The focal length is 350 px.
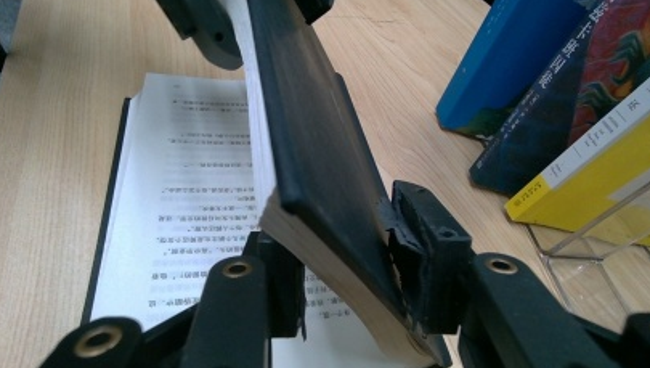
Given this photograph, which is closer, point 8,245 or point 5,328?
point 5,328

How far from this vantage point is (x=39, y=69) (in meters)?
0.25

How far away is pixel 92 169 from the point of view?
21.0 centimetres

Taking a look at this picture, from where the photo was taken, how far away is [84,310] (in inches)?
6.31

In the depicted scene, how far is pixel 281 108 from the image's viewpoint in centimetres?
6.6

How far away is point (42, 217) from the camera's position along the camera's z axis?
0.18 m

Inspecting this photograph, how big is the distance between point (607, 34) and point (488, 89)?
0.10m

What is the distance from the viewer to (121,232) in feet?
0.62

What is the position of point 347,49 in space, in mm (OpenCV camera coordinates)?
(24, -142, 367)

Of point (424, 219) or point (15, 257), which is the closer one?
point (424, 219)

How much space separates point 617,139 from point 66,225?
29.7 cm

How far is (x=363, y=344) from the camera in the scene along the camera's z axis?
0.550 ft

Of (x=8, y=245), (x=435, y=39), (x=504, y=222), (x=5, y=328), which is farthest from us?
(x=435, y=39)

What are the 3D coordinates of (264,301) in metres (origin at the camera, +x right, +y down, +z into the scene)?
(-0.011, 0.021, 0.062)

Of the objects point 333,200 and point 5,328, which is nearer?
point 333,200

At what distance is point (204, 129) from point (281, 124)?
0.21 meters

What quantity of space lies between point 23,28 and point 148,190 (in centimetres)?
19.9

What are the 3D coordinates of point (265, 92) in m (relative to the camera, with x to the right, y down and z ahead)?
(-0.012, -0.018, 0.069)

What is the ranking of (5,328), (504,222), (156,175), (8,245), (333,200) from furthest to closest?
(504,222) > (156,175) > (8,245) > (5,328) > (333,200)

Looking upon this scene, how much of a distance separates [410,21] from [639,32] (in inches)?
11.86

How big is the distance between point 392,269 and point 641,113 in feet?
0.57

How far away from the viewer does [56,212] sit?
0.615ft

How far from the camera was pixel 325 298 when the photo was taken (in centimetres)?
18.2
